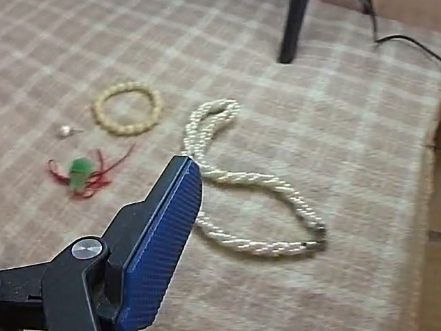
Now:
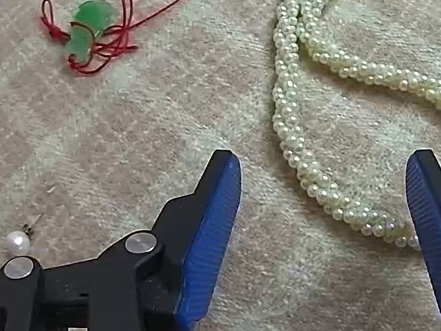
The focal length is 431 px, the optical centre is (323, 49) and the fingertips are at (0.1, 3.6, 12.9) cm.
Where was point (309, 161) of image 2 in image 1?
[207, 221]
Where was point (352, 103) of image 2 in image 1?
[226, 194]
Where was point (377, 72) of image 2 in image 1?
[236, 177]
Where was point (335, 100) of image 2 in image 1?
[217, 194]
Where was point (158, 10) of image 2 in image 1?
[117, 161]
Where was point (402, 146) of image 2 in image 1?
[255, 210]
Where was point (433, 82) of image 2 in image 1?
[268, 177]
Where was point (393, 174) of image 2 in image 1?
[251, 224]
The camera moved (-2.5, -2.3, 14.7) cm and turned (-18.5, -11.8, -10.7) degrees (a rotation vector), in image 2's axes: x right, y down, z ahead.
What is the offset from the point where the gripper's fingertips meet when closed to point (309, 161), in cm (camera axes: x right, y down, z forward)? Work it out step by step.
In image 1: (207, 221)
Lens distortion: too large to triangulate
Estimated depth ≈ 13.1 cm
Right of the camera = (x - centre x) · depth / focal length = (309 - 323) · 13.1 / 431 = -0.4 cm
Down from the camera = (y - centre y) · depth / focal length = (161 - 49) · 13.1 / 431 = 3.4 cm
Offset = (right, down, depth) - fingertips = (-0.4, 3.4, 13.1) - (0.1, 3.6, 12.9) = (-0.5, -0.2, 0.2) cm
Would closing now pinch that exact spot? yes
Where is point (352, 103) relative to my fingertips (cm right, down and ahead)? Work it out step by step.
In image 1: (226, 194)
Lens distortion: too large to triangulate
Estimated depth ≈ 15.1 cm
Right of the camera = (x - centre x) · depth / focal length = (352 - 323) · 15.1 / 431 = 1.0 cm
Down from the camera = (y - centre y) · depth / focal length = (103 - 49) · 15.1 / 431 = 1.9 cm
Offset = (right, down, depth) - fingertips = (1.0, 1.9, 15.1) - (0.1, 3.6, 12.9) = (0.9, -1.7, 2.2) cm
Would closing now pinch that exact spot? no
